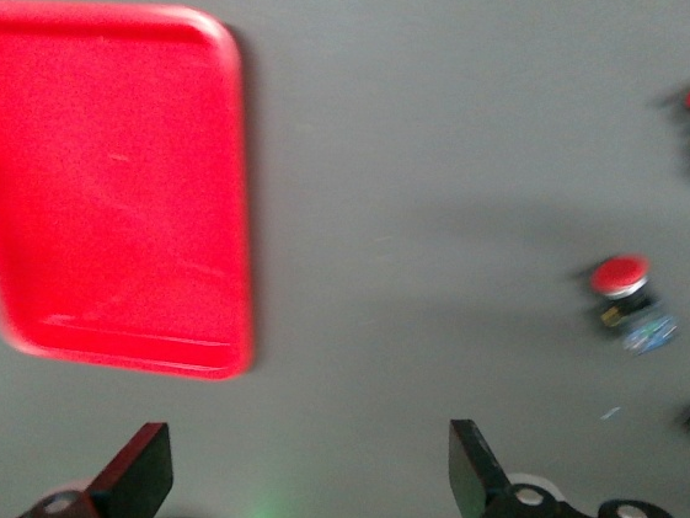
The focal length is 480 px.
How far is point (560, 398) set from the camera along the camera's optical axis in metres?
0.46

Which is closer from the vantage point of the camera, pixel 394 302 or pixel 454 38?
pixel 454 38

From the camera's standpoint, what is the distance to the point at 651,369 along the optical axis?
434mm

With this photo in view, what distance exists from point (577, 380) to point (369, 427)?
0.696 ft

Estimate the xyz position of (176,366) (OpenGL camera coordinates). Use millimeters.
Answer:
(-172, -109, -481)

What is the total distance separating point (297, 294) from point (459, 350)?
0.17 metres

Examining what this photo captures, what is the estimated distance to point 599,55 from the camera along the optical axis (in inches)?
13.94

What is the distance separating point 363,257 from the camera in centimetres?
43.7

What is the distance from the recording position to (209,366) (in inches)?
18.81

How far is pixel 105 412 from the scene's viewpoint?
0.55 m

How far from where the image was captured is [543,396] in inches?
18.12

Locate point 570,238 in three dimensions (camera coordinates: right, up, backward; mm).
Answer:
(190, 18, -404)

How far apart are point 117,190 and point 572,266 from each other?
0.42m

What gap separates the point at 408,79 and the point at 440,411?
12.56 inches

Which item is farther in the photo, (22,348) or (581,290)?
(22,348)

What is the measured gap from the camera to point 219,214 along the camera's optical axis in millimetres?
440

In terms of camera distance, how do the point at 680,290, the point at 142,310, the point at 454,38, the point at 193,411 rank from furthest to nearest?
the point at 193,411 → the point at 142,310 → the point at 680,290 → the point at 454,38

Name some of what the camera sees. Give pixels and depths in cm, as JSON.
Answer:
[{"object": "red tray", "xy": [106, 180], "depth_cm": 44.5}]
